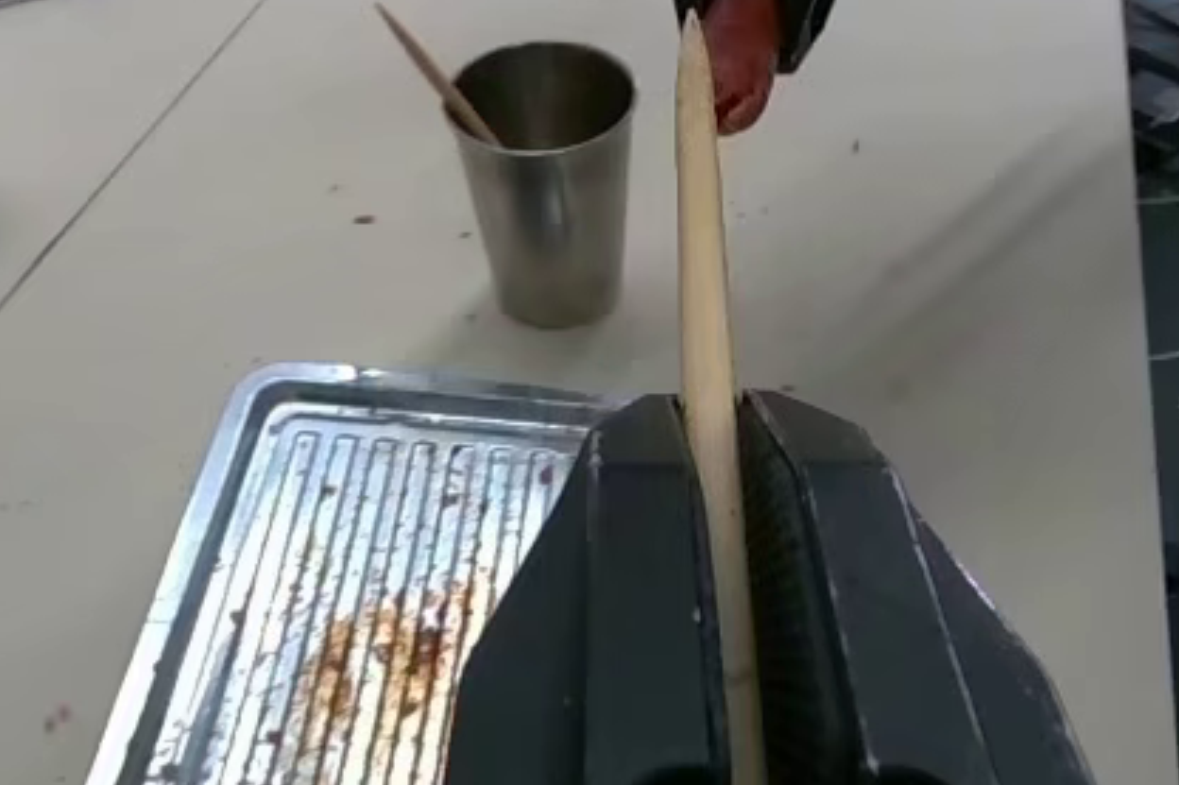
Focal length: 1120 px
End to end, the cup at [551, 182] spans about 9.3 centimeters.
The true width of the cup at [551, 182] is 4.9 centimeters.
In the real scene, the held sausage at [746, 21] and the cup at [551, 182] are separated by 13.2 centimeters, point to point.
